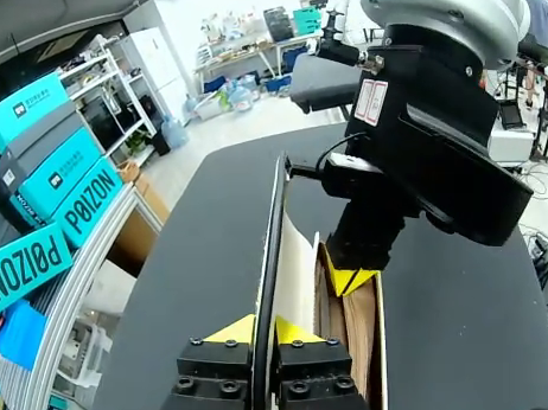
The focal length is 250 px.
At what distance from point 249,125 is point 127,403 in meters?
3.20

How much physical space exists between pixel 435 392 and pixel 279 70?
4.43 metres

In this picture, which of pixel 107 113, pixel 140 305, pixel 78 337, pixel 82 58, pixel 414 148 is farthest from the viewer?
pixel 107 113

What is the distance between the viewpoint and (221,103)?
378.4cm

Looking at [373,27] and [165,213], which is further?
[373,27]

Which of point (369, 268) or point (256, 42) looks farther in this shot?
point (256, 42)

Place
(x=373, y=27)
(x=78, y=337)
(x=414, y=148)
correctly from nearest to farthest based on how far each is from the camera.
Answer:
(x=414, y=148) < (x=78, y=337) < (x=373, y=27)

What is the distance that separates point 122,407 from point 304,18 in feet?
15.06

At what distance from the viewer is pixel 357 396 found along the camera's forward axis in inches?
2.26

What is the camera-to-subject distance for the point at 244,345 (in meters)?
0.08

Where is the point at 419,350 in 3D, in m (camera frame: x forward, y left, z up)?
(0.216, -0.170, -0.160)

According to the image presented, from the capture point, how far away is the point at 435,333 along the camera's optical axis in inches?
8.76

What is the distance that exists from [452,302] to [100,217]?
3.382 feet

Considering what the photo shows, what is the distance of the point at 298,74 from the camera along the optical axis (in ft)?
4.11

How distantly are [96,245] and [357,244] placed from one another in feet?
2.80

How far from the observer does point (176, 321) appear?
345 mm

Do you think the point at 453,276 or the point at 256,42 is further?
the point at 256,42

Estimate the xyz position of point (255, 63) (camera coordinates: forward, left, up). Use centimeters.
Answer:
(389.0, 29.3, 249.0)

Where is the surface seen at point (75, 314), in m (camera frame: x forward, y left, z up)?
(0.532, 0.607, -0.319)

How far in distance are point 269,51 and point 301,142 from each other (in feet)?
12.86

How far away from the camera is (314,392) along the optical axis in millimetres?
61

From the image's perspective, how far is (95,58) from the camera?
2.16 m

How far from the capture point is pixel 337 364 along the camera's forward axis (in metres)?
0.07
